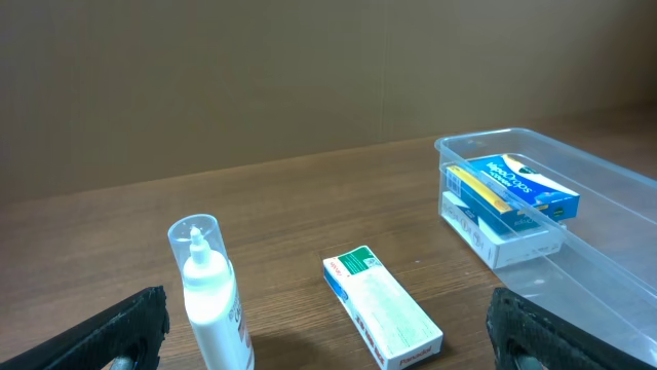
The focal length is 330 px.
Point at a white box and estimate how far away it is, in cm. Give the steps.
Pixel: (382, 307)
Edges: (354, 323), (406, 291)
Size in pixels = √((406 - 354)² + (323 - 291)²) = 61 px
Actual size ≈ 5.2 cm
Distance = focal length · actual size / size in pixels = 330 · 5.2 / 61 = 28.1 cm
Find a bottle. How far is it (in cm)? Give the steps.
Pixel: (210, 298)
Edges: (184, 301), (237, 289)
Size in pixels = √((237 - 184)² + (301 - 289)²) = 54 px
Actual size ≈ 3.2 cm
Distance = focal length · actual size / size in pixels = 330 · 3.2 / 54 = 19.6 cm
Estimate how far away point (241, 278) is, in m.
0.364
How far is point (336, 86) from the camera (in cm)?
59.5
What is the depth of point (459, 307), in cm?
31.1
